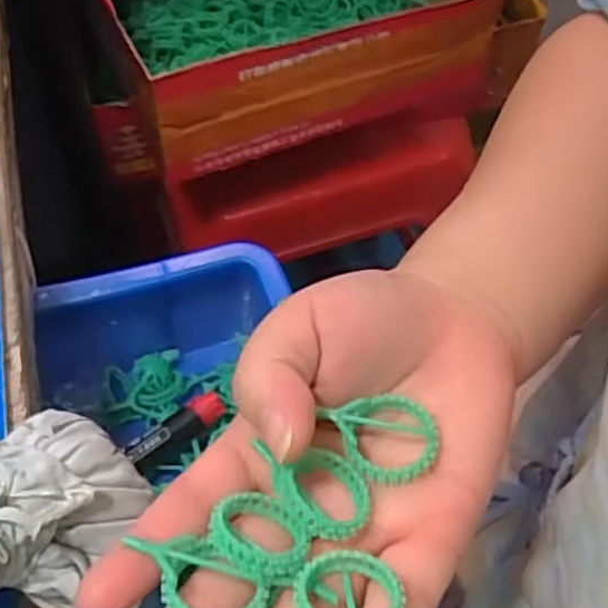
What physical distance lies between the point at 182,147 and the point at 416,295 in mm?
339

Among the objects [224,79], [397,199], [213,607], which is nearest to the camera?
[213,607]

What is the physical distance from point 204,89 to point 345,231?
0.856 feet

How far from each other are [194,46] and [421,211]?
280 millimetres

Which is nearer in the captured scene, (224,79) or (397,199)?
(224,79)

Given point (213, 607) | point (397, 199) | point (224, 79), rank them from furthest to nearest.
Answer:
1. point (397, 199)
2. point (224, 79)
3. point (213, 607)

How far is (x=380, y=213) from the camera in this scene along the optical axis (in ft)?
2.412

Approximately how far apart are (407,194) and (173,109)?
285 mm

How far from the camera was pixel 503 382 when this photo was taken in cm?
23.8

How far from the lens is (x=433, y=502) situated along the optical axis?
21.6 centimetres

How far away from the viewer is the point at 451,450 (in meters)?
0.224

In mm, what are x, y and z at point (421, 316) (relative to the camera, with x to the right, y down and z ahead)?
(35, 3, 237)

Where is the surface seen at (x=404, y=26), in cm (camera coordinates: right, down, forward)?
(6.9, -19.4, 53.9)

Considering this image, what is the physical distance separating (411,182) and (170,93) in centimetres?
28.7

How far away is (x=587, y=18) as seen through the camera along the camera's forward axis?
0.360 m

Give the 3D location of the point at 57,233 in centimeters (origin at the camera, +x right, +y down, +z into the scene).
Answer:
(-36.3, -10.4, 111.2)

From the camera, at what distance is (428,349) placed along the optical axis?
0.774 ft

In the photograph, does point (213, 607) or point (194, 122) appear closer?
point (213, 607)

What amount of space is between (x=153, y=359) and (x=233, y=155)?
212mm

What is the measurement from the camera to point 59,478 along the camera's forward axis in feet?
0.693

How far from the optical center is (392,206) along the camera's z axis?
73.2 centimetres

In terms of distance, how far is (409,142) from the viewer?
2.348 ft
